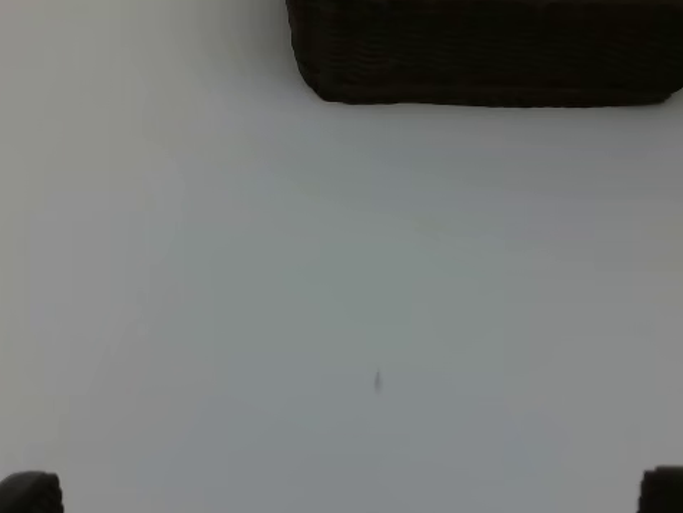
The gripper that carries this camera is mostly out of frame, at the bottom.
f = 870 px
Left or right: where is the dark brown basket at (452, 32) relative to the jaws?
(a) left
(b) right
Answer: b
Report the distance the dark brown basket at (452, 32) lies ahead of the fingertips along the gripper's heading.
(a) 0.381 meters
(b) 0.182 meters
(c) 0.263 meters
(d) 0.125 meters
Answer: a
